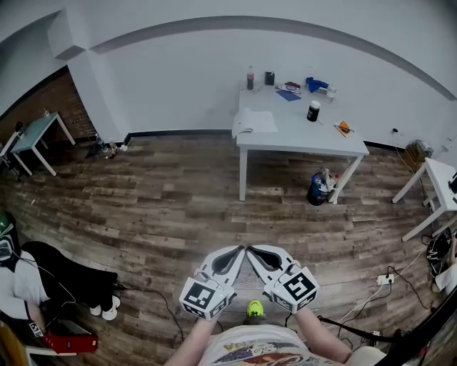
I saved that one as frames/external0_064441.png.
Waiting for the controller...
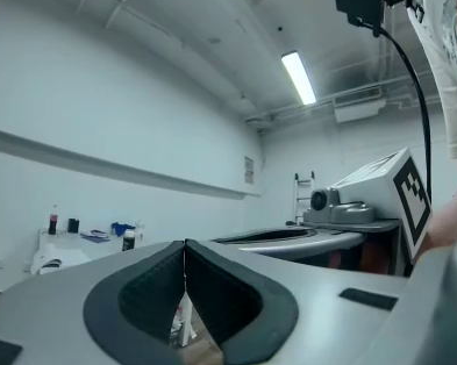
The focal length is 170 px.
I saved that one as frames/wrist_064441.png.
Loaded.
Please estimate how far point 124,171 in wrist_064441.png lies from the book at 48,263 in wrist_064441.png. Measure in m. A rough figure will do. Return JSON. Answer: {"result_m": 1.3}
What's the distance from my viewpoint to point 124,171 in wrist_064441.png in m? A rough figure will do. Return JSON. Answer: {"result_m": 1.7}
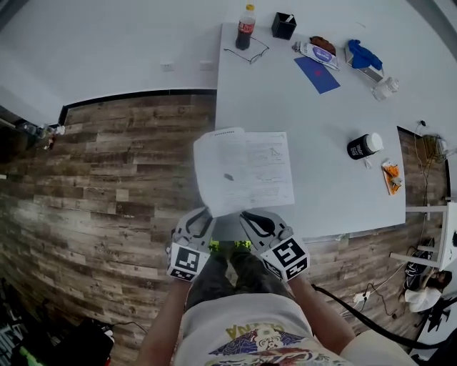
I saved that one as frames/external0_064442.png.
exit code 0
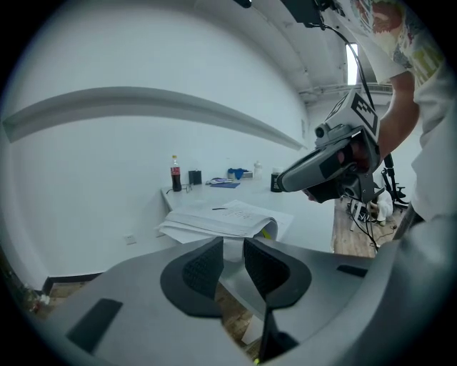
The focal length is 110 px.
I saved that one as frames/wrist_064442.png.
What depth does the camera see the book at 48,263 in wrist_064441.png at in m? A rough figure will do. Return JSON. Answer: {"result_m": 0.5}
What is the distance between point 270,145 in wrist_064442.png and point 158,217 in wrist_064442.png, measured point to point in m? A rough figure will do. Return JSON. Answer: {"result_m": 1.9}
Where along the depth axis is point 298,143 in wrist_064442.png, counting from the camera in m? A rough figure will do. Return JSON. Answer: {"result_m": 2.4}
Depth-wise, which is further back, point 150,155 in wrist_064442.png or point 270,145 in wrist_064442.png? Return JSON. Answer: {"result": "point 270,145 in wrist_064442.png"}
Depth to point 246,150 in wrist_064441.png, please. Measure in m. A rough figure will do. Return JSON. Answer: {"result_m": 3.7}
